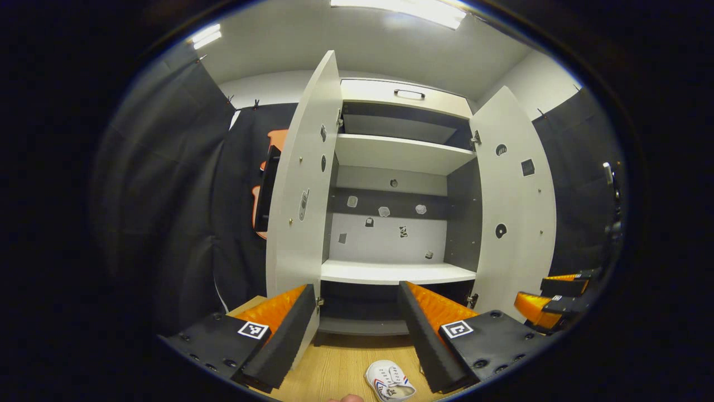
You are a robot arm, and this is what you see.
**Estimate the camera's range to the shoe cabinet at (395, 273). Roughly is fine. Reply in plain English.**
The shoe cabinet at (395, 273) lies at roughly 51 cm from the camera.

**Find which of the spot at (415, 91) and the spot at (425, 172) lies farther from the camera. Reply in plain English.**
Checking the spot at (415, 91) against the spot at (425, 172), the farther from the camera turns out to be the spot at (425, 172).

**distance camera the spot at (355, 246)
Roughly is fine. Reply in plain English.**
The distance between the lens and the spot at (355, 246) is 72 cm.

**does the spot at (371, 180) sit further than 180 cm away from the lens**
no

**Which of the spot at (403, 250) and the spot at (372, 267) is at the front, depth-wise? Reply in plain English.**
Depth-wise, of the spot at (403, 250) and the spot at (372, 267), the nearer is the spot at (372, 267).

